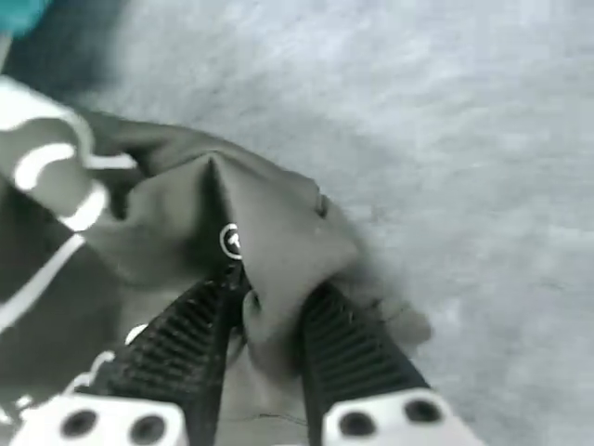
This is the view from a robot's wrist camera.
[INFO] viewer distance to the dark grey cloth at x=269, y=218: 116mm.
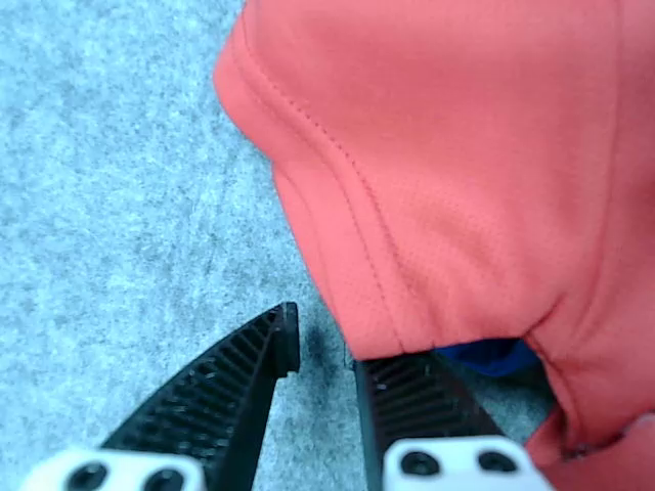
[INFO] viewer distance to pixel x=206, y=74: 143mm.
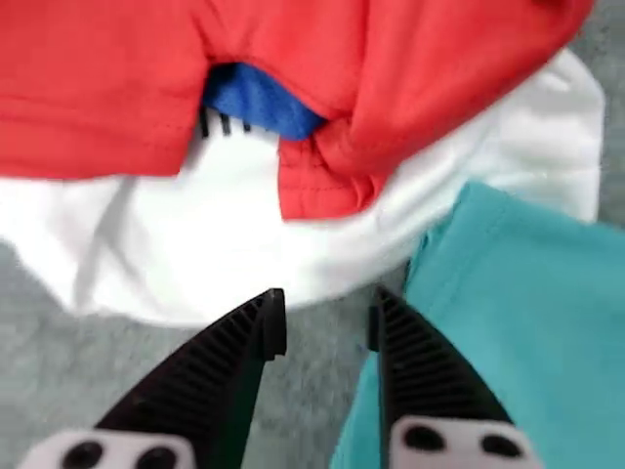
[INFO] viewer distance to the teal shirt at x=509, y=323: 158mm.
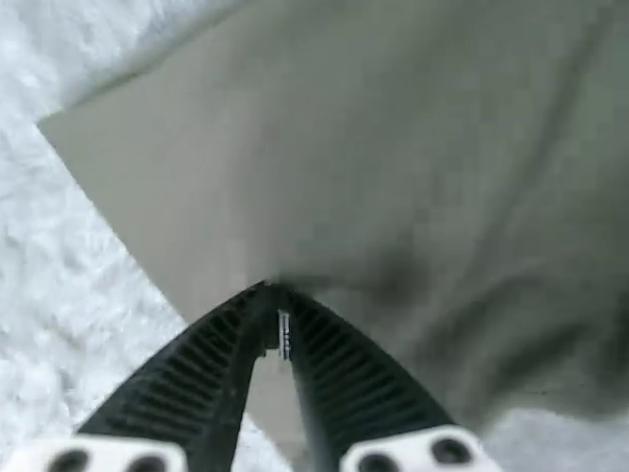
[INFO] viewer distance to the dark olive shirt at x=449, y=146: 135mm.
